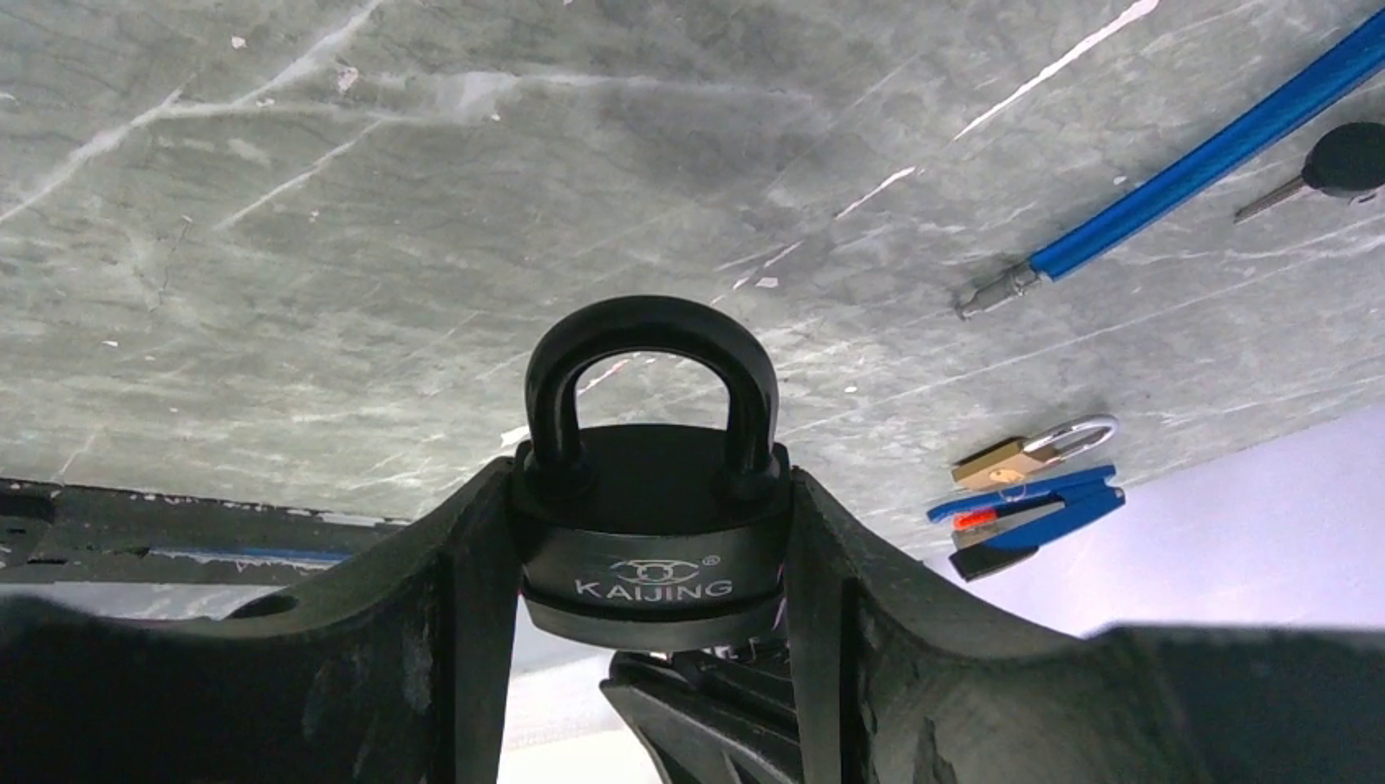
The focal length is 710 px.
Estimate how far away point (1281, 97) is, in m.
0.209
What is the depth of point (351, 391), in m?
0.263
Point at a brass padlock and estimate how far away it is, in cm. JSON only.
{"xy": [1002, 466], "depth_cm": 46.7}
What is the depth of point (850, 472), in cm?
46.0
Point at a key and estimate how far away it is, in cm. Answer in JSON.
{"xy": [1343, 167], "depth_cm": 21.7}
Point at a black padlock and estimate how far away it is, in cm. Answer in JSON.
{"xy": [650, 507], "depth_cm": 13.1}
